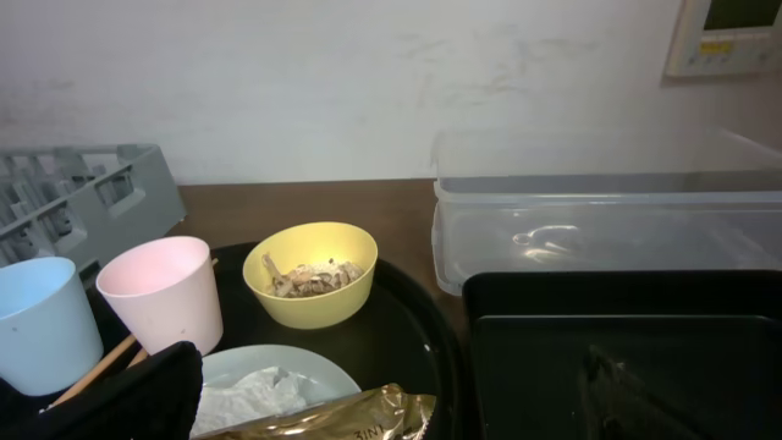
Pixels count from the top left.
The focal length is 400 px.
Would the gripper have to move left or right to meet the light-blue cup at pixel (x=43, y=323)?
1. left
2. right
Answer:
1
Camera distance of the light-blue cup at pixel (x=43, y=323)?
1. 0.270 meters
2. 1.246 meters
3. 2.674 meters
4. 0.580 meters
Answer:
1
how far forward must the claw go to be level with the round black tray at pixel (x=406, y=333)
1. 0.334 meters
2. 0.107 meters
3. 0.189 meters
4. 0.061 meters
Answer:
3
Am I to the right of the round black tray at pixel (x=406, y=333), meaning I should slide left?
1. Yes
2. No
Answer:
2
